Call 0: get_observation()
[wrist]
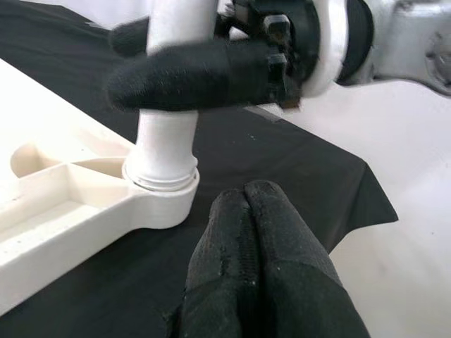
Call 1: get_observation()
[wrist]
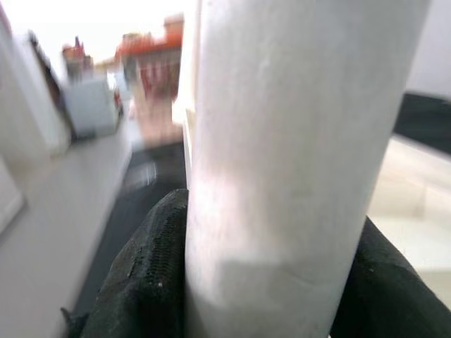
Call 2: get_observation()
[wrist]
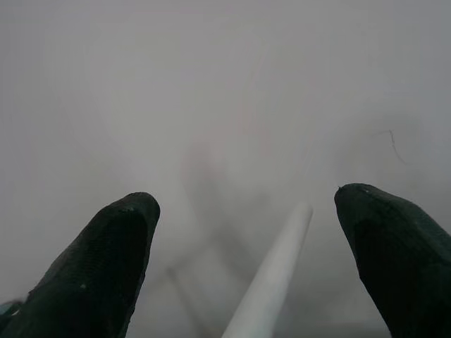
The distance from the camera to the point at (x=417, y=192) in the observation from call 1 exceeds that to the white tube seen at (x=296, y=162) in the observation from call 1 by 312 mm.
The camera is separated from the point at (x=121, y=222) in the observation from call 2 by 75 mm.
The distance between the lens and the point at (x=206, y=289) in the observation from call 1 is 58 mm.
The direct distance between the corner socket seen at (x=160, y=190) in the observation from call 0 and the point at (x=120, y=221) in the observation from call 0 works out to 32 mm.
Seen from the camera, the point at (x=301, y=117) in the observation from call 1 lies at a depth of 53 mm.
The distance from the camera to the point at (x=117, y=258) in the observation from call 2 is 70 mm.
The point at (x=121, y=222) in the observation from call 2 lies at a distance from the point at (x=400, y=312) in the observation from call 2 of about 70 mm.
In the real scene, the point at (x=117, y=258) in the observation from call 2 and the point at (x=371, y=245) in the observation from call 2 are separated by 65 mm, point to point.
